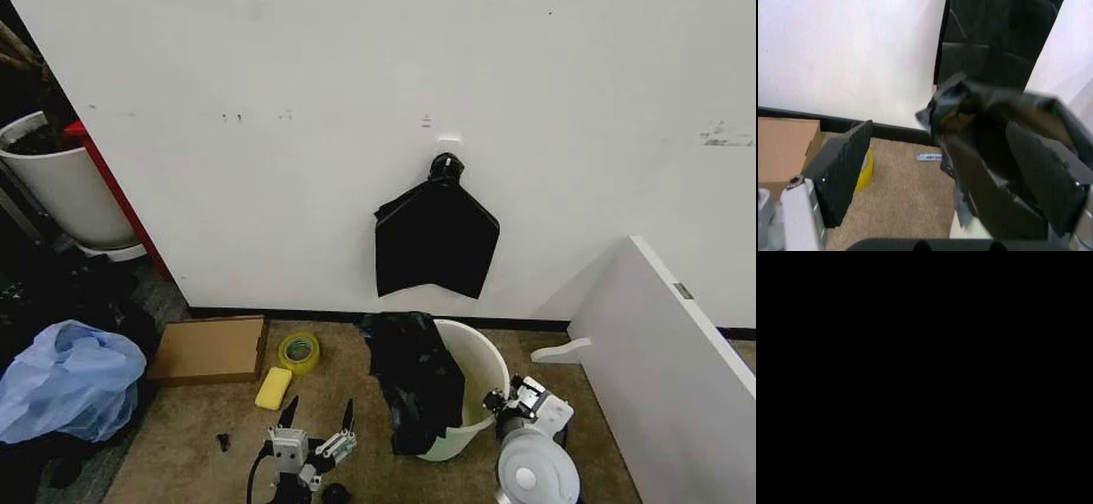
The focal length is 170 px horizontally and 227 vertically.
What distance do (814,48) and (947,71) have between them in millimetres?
398

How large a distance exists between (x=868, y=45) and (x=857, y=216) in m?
0.37

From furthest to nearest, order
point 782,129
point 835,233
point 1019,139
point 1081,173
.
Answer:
point 782,129 > point 835,233 > point 1019,139 > point 1081,173

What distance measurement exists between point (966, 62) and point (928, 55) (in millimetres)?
119

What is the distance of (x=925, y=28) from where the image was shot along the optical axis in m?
0.50

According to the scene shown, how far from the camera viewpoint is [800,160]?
1.496 feet

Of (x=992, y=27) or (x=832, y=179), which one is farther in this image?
(x=992, y=27)

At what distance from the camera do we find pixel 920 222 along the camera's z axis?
0.49m

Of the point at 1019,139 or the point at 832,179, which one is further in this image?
the point at 1019,139

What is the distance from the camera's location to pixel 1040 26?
46.6cm

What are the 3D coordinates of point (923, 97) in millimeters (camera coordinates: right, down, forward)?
(-6, -81, 601)

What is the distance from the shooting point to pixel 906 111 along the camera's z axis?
62.1cm

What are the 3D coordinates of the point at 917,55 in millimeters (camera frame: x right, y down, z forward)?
(-25, -171, 531)

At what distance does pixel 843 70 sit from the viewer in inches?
21.04

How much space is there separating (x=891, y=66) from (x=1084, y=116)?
76.3 cm

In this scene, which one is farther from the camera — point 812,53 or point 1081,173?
point 812,53

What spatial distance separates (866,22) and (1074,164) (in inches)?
20.47

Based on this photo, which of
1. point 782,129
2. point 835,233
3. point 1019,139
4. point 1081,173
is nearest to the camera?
point 1081,173

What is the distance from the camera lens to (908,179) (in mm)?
574

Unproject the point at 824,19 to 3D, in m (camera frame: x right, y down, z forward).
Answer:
(-0.282, -0.225, 0.465)

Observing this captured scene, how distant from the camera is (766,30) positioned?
1.529 feet

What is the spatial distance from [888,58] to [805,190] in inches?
19.86

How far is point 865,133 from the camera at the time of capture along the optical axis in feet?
0.36
